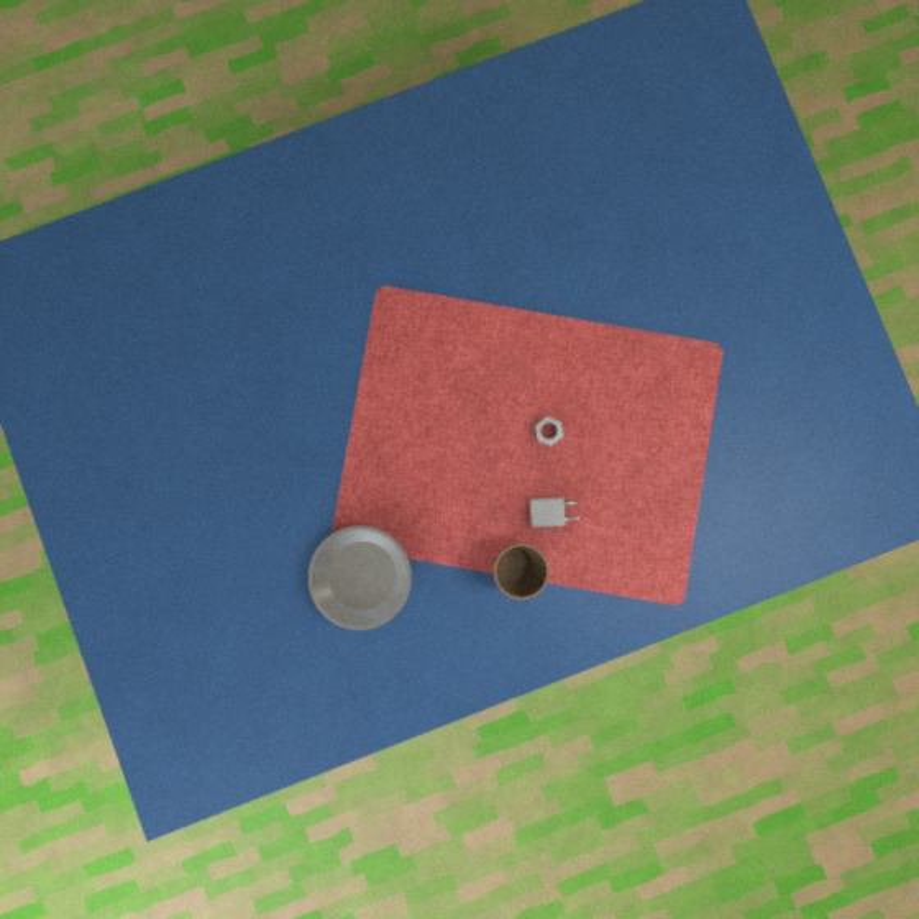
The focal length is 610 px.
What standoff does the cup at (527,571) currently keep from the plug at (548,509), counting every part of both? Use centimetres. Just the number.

2.6

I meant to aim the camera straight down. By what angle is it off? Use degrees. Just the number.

3

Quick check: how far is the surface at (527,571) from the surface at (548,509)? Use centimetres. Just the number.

8.2

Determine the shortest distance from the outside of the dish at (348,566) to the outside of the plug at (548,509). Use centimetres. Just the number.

15.7

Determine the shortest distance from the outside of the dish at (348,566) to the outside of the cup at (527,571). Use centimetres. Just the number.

10.2

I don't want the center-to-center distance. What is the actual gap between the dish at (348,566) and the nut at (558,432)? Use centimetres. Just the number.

21.3

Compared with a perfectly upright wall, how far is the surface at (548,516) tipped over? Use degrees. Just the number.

88

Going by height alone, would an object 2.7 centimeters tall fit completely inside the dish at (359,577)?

No

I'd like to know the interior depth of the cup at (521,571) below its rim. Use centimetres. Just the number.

5.7

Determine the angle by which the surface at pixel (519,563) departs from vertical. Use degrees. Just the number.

90

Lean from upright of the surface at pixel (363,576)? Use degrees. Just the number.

90

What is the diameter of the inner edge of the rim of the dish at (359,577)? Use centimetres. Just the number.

11.7

